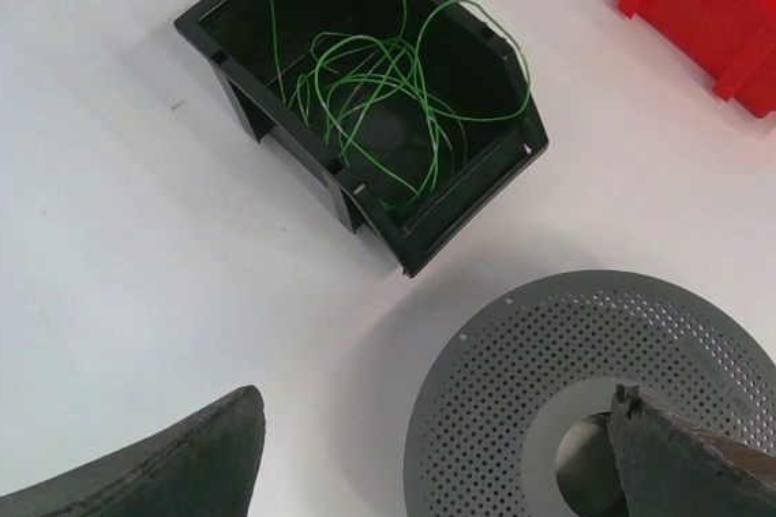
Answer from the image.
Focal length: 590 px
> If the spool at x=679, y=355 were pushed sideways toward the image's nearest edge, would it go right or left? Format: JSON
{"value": "right"}
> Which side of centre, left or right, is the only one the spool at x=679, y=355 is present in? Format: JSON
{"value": "right"}
